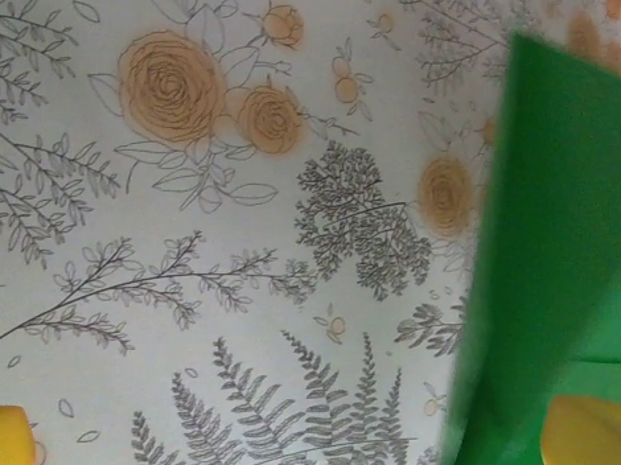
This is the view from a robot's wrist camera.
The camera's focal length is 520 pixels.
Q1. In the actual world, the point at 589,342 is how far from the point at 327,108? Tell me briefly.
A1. The point at 589,342 and the point at 327,108 are 13.1 centimeters apart.

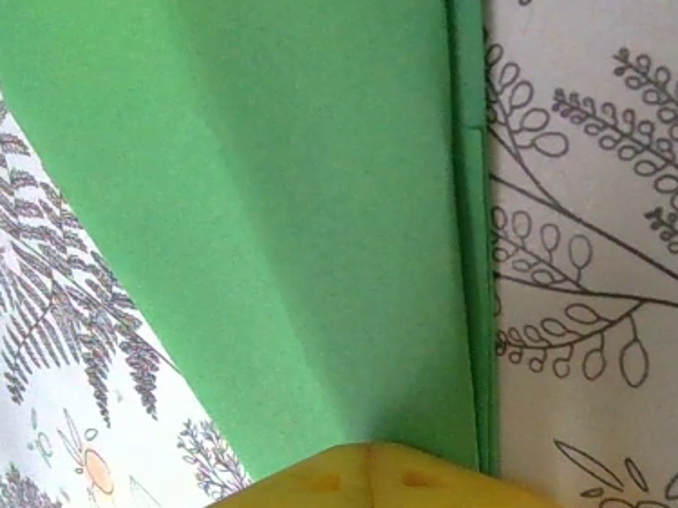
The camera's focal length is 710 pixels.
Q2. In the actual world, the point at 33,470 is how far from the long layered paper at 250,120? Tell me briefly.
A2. The point at 33,470 and the long layered paper at 250,120 are 13.7 centimeters apart.

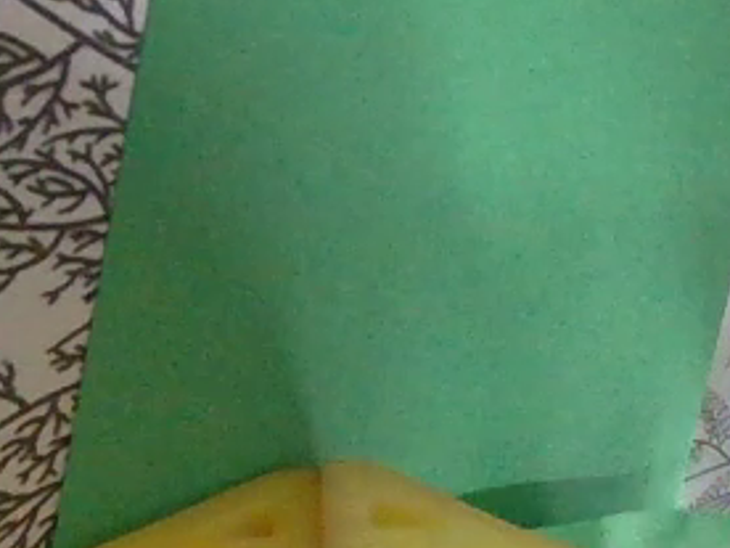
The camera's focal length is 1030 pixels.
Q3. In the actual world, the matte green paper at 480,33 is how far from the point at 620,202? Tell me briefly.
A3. The matte green paper at 480,33 and the point at 620,202 are 3.6 centimeters apart.

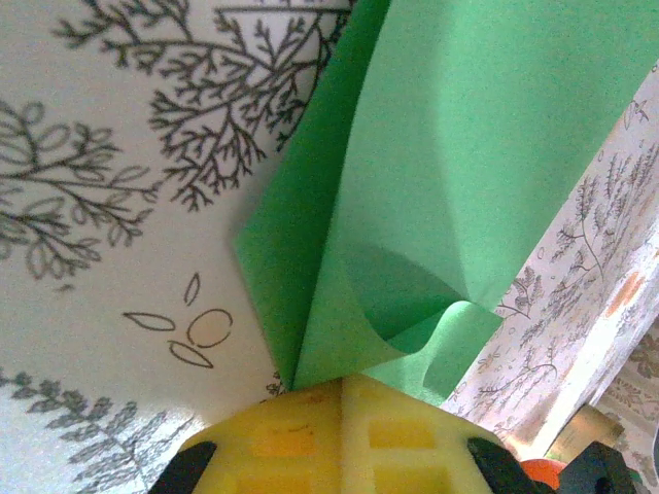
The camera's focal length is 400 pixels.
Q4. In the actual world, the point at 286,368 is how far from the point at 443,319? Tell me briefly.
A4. The point at 286,368 and the point at 443,319 are 4.7 centimeters apart.

